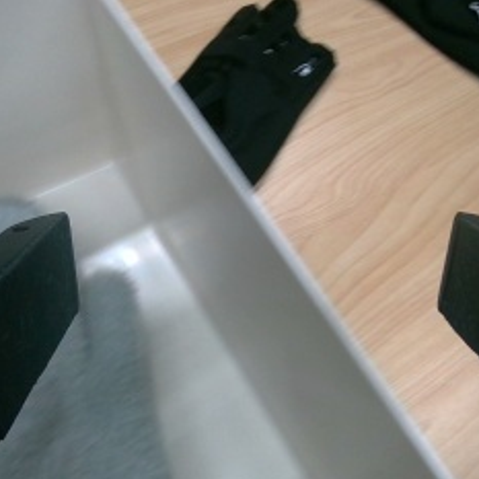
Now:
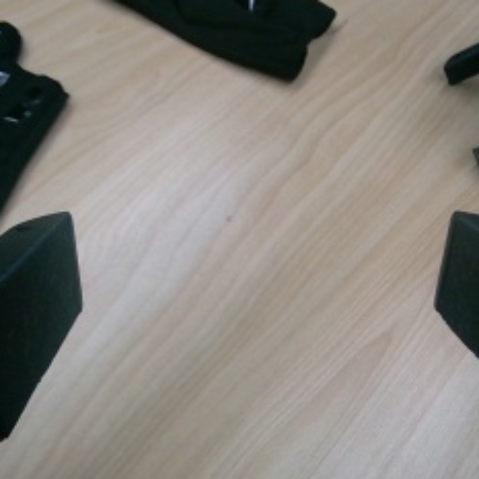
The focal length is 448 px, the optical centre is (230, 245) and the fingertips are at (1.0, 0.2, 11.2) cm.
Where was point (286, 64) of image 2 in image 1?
out of view
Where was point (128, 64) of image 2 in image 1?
[378, 49]
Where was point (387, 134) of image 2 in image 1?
out of view
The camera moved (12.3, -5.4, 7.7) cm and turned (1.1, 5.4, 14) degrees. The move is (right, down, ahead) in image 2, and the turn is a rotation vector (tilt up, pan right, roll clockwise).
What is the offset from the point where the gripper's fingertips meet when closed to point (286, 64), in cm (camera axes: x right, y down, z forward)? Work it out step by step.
In image 1: out of view, so can't triangulate
Depth by eye ~ 32.6 cm
Right of the camera = (x - centre x) * depth / focal length = (286 - 230) * 32.6 / 448 = 4.1 cm
Down from the camera = (y - centre y) * depth / focal length = (64 - 245) * 32.6 / 448 = -13.2 cm
From the fingertips = (right, down, depth) - fingertips = (4.1, -13.2, 32.6) - (1.0, 0.2, 11.2) = (3.1, -13.4, 21.4) cm
Is that point where the fingertips would close? no
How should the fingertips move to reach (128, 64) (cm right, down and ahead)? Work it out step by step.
In image 1: (378, 49)
Lens distortion: small
Without the rotation = (378, 49) rotated by (-1.1, -5.4, -14) degrees = (283, 39)
Parallax in x = 283 - 128 = 155 px
Pixels from centre = 283 - 230 = 53 px
Depth = (focal length * move right - pixels from centre * move ahead) / parallax = (448 * 12.3 - 53 * 7.7) / 155 = (5510.4 - 408.1) / 155 = 5102.3 / 155 = 32.9 cm
Right of the camera = (x - centre x) * depth / focal length = (128 - 230) * 32.9 / 448 = -7.5 cm
Down from the camera = (y - centre y) * depth / focal length = (64 - 245) * 32.9 / 448 = -13.3 cm
From the fingertips = (right, down, depth) - fingertips = (-7.5, -13.3, 32.9) - (1.0, 0.2, 11.2) = (-8.5, -13.5, 21.7) cm
Is that point where the fingertips would close? no
